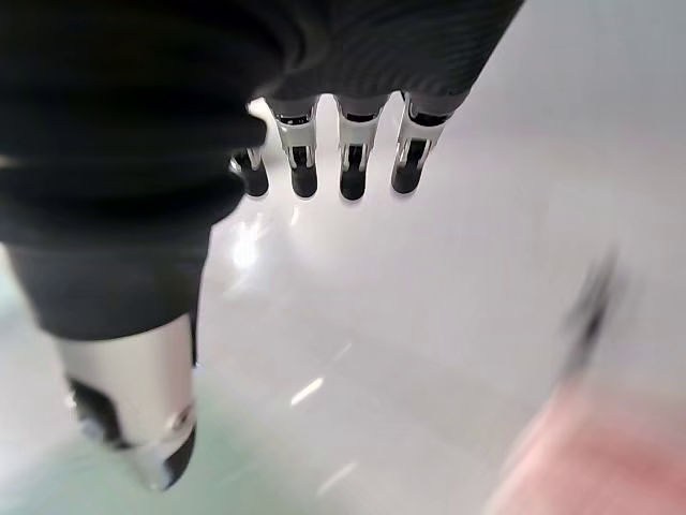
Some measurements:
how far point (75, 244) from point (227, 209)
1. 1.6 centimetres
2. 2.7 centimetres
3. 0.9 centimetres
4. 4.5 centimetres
2. 2.7 centimetres
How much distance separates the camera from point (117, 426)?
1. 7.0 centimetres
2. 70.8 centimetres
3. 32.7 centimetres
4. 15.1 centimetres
1. 7.0 centimetres
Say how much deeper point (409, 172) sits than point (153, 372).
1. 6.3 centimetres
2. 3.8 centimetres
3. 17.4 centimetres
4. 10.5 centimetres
4. 10.5 centimetres
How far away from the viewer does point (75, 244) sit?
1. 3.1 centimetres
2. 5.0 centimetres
2. 5.0 centimetres
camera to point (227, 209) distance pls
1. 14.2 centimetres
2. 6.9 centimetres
2. 6.9 centimetres
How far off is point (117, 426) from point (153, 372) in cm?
1.4 centimetres
